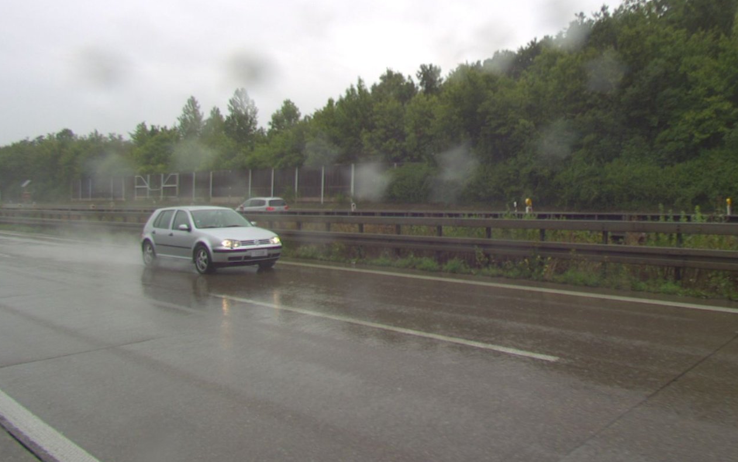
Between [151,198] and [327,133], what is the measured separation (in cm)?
3503

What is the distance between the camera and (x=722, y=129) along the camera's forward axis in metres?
30.9

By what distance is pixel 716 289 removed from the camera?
8844 mm

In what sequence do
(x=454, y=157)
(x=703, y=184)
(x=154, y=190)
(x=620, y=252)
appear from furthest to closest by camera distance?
(x=154, y=190), (x=454, y=157), (x=703, y=184), (x=620, y=252)

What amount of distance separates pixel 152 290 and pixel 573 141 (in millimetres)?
31827

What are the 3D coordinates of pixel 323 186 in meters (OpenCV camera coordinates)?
(-4.20, -4.07, 55.15)

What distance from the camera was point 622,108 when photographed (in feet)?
128

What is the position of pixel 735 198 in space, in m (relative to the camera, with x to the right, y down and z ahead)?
(19.58, -1.63, 29.48)

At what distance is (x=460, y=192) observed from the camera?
43192mm

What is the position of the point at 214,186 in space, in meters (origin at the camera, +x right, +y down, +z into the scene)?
(-17.70, -5.05, 69.00)

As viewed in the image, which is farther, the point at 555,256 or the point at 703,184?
the point at 703,184

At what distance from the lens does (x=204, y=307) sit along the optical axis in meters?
14.4

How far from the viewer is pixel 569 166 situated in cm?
3797

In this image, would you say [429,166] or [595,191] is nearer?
[595,191]

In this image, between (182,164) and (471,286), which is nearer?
(471,286)

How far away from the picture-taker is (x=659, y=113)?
3378 cm

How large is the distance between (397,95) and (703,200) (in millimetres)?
33505

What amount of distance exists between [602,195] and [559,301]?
27695 millimetres

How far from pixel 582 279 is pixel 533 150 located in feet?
98.8

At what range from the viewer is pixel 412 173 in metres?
48.1

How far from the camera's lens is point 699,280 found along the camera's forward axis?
9.40 m

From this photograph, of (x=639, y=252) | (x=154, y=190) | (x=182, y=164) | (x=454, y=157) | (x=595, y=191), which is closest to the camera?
(x=639, y=252)

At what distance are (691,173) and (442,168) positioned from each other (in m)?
18.4
